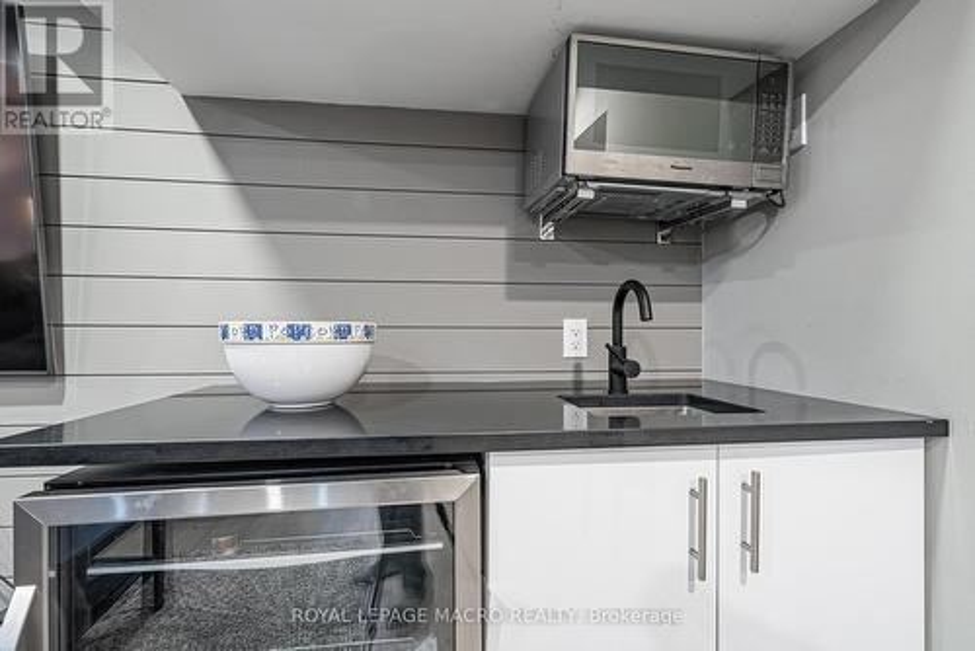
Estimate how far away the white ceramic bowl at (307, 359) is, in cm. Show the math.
Edges: (219, 339), (376, 339)
True size ≈ 33.2 cm
Size in pixels = 376 − 219 = 157 px
Focal length ≈ 530 px
Distance = focal length × true size ÷ size in pixels = 530 × 33.2 ÷ 157 = 112.1 cm
